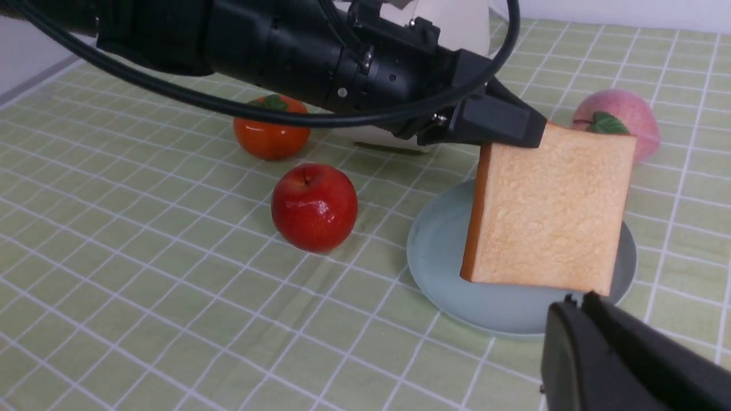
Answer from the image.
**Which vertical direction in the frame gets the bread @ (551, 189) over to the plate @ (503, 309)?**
Down.

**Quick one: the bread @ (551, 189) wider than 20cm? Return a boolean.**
False

